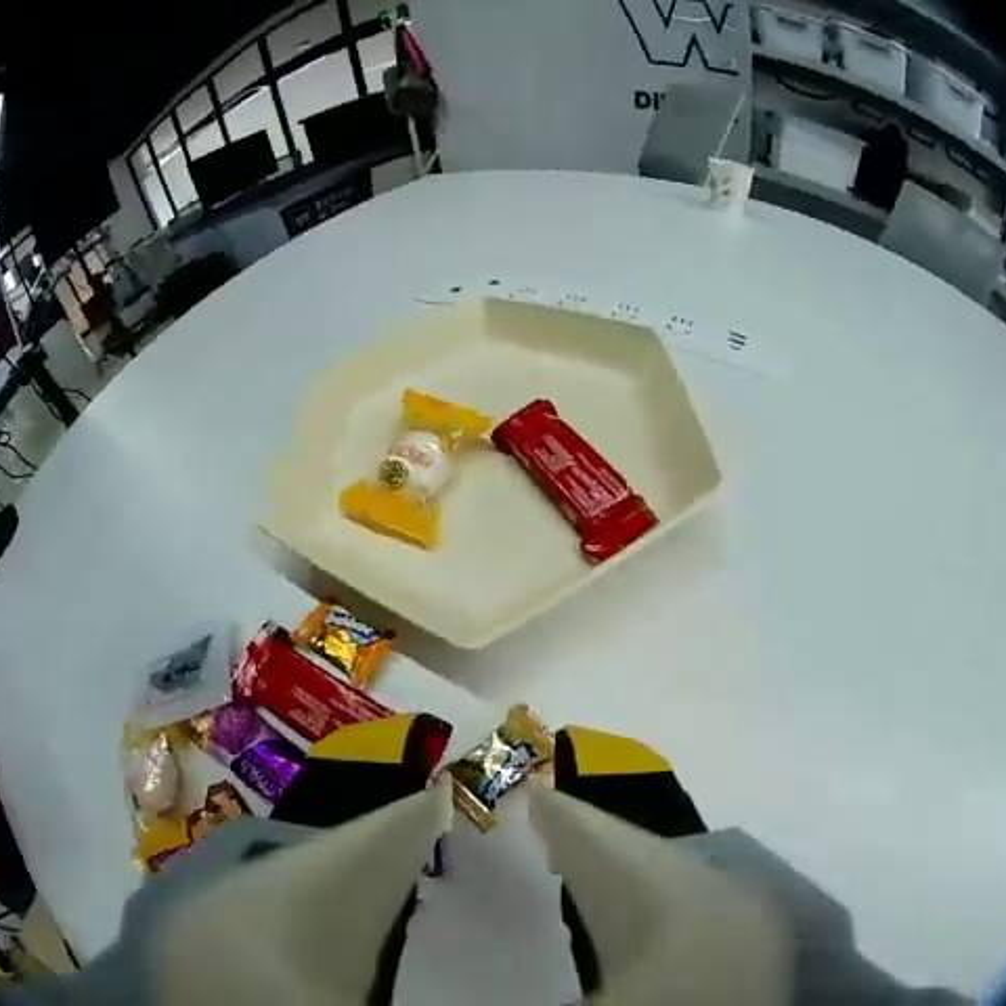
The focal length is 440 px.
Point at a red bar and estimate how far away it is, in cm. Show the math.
Location: (575, 478)
Endpoints: (549, 497), (600, 456)
Span in the image = sqrt((600 - 549)^2 + (497 - 456)^2) = 65 px
Actual span ≈ 2.8 cm
Distance from the camera = focal length * actual span / span in the image = 440 * 2.8 / 65 = 19.0 cm
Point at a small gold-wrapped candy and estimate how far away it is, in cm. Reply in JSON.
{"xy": [497, 763], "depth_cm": 13.2}
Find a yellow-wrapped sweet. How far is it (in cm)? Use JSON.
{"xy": [411, 468], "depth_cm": 19.1}
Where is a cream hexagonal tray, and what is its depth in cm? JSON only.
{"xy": [648, 397], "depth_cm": 21.5}
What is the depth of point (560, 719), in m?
0.143
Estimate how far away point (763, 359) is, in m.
0.238
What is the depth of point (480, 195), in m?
0.556
